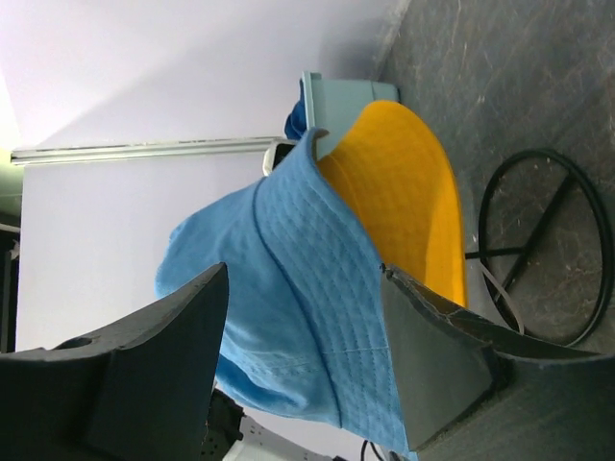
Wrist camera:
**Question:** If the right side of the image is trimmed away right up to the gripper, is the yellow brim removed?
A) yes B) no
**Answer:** A

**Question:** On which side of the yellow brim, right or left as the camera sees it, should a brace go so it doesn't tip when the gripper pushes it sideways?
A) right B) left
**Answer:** A

